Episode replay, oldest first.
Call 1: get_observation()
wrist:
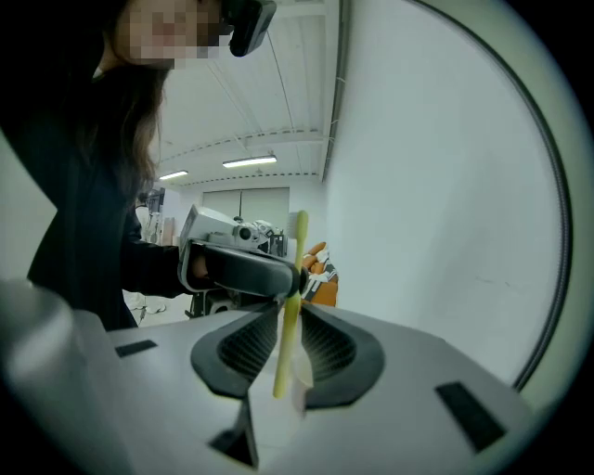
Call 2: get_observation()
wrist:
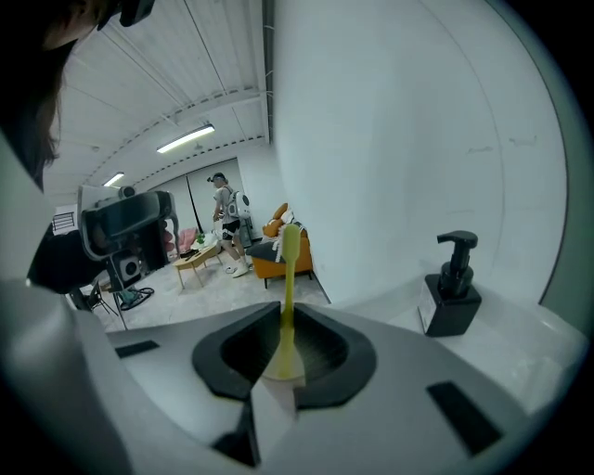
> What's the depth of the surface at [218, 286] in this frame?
approx. 195 centimeters
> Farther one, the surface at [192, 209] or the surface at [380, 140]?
the surface at [192, 209]
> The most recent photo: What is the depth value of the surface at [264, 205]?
approx. 358 centimeters
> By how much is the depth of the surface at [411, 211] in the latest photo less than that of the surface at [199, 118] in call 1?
128 centimeters
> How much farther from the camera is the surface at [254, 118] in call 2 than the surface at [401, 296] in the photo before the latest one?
184 centimeters
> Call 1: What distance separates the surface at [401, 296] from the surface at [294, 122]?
approx. 242 centimeters
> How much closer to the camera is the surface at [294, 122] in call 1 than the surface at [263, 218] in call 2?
185 centimeters
